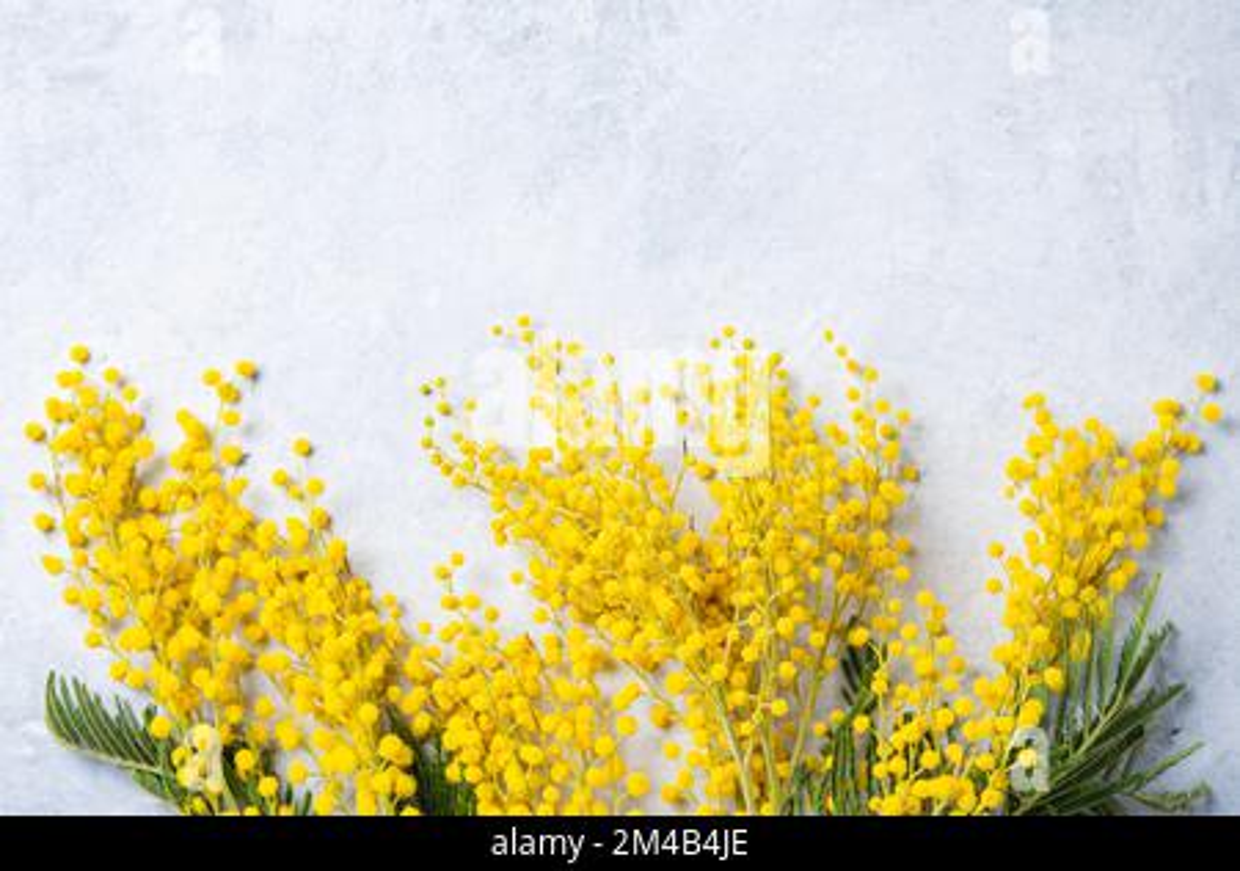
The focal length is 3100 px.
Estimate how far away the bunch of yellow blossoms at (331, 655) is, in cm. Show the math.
Edges: (45, 704), (613, 704)
Actual span ≈ 15.7 cm
Apparent span = 613 - 45 = 568 px
Depth = focal length · actual span / apparent span = 3100 · 15.7 / 568 = 85.7 cm
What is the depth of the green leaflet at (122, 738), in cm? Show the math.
Edges: (44, 715), (184, 794)
Actual span ≈ 4.5 cm
Apparent span = √((184 - 44)² + (794 - 715)²) = 161 px
Depth = focal length · actual span / apparent span = 3100 · 4.5 / 161 = 86.6 cm
